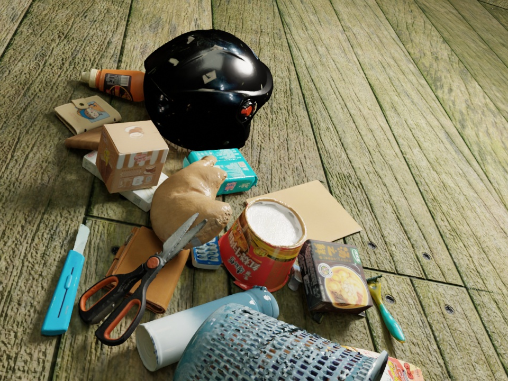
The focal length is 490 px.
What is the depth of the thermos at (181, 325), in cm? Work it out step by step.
Edge pixels: (138, 352), (275, 297)
Real size parallel to the image plane ≈ 21.3 cm
Size in the image = √((275 − 138)² + (352 − 297)²) = 148 px
Depth = focal length × real size ÷ size in the image = 490 × 21.3 ÷ 148 = 70.5 cm
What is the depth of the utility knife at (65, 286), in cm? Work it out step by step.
Edge pixels: (87, 227), (51, 336)
Real size parallel to the image plane ≈ 17.1 cm
Size in the image = √((87 − 51)² + (336 − 227)²) = 115 px
Depth = focal length × real size ÷ size in the image = 490 × 17.1 ÷ 115 = 72.9 cm
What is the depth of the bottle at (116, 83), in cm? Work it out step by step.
Edge pixels: (80, 80), (143, 83)
Real size parallel to the image plane ≈ 13.9 cm
Size in the image = √((143 − 80)² + (83 − 80)²) = 63 px
Depth = focal length × real size ÷ size in the image = 490 × 13.9 ÷ 63 = 108.1 cm
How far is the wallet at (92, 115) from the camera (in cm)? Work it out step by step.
Edge pixels: (54, 108), (121, 119)
Real size parallel to the image plane ≈ 13.9 cm
Size in the image = √((121 − 54)² + (119 − 108)²) = 68 px
Depth = focal length × real size ÷ size in the image = 490 × 13.9 ÷ 68 = 100.2 cm
